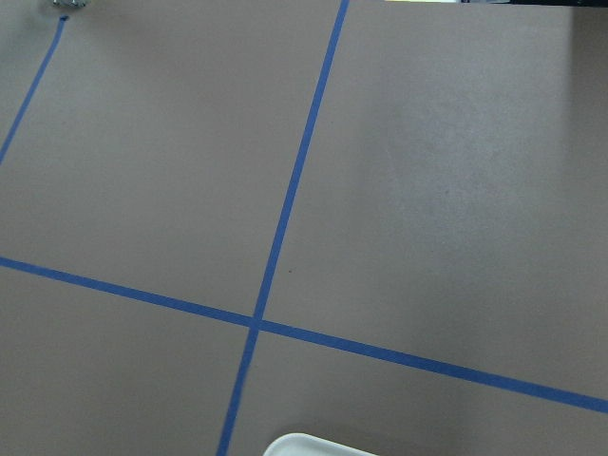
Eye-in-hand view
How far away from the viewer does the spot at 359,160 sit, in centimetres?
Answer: About 47.3 centimetres
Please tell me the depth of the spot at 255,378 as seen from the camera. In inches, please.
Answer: About 16.6 inches
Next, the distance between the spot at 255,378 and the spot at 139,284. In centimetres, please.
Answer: About 17.9 centimetres
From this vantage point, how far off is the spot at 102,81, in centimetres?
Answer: About 63.9 centimetres
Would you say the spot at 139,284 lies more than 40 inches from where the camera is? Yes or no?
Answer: No
